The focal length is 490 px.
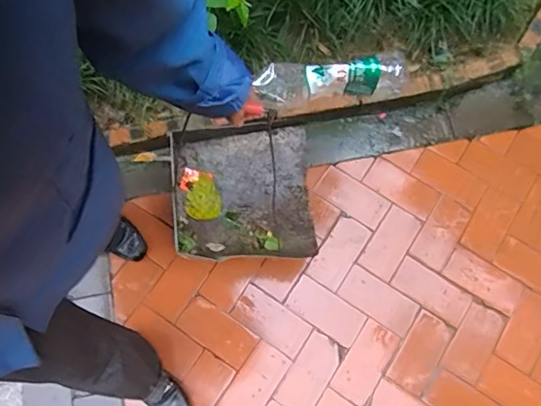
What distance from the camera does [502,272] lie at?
124.7 cm

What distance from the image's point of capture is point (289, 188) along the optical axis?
3.940 feet

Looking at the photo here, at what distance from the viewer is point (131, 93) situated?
4.255 feet

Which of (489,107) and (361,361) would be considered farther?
(489,107)

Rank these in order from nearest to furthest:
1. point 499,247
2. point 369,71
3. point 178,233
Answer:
point 369,71, point 178,233, point 499,247

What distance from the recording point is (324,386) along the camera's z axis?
3.782 ft

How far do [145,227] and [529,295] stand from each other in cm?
96.6

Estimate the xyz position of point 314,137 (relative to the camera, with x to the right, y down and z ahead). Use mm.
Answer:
(118, -179, 1349)

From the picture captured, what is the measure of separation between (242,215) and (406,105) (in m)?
0.547

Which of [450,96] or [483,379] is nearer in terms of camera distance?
[483,379]

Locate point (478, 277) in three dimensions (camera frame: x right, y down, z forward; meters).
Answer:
(0.509, 0.182, 1.238)

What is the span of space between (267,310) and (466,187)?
0.605 metres

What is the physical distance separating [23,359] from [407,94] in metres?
1.088

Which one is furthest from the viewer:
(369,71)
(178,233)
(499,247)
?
(499,247)

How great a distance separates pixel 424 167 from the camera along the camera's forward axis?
4.304 ft

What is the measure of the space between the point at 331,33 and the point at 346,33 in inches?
1.68

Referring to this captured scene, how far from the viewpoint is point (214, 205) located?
1167 millimetres

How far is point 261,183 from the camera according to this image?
1.190 m

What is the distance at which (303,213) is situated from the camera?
46.28 inches

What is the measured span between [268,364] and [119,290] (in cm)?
40.5

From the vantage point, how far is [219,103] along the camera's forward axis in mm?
566

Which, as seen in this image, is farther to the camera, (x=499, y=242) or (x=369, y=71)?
(x=499, y=242)

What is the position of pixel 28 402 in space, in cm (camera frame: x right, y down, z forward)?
(-55.9, 46.0, 110.9)
